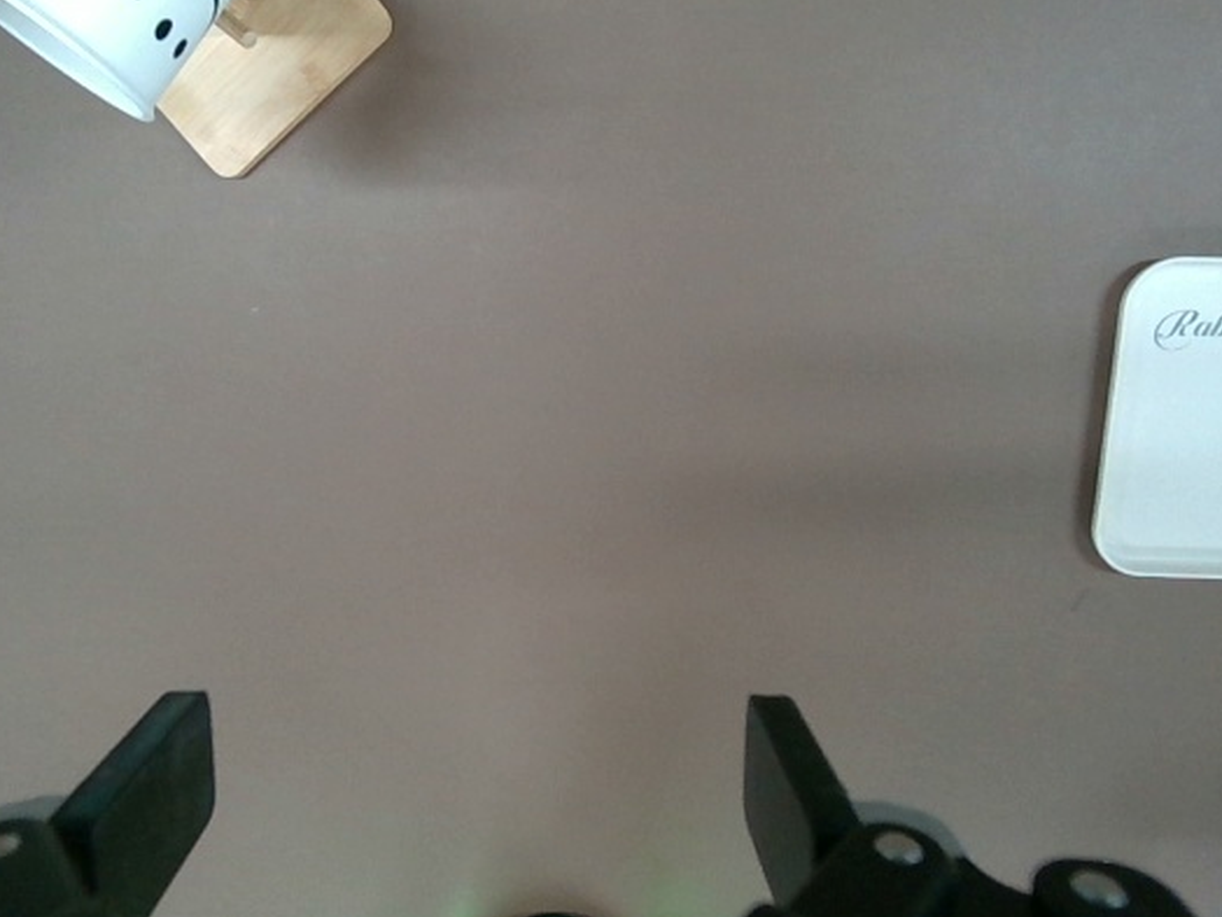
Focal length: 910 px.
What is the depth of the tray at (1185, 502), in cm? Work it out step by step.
Actual size ≈ 22.1 cm
Edge pixels: (1184, 260), (1184, 577)
Size in pixels = 577 − 260 = 317 px
Distance from the camera = focal length × actual size ÷ size in pixels = 910 × 22.1 ÷ 317 = 63.4 cm
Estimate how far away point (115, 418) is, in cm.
66.8
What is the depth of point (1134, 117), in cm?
58.7
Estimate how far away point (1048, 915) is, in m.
0.10
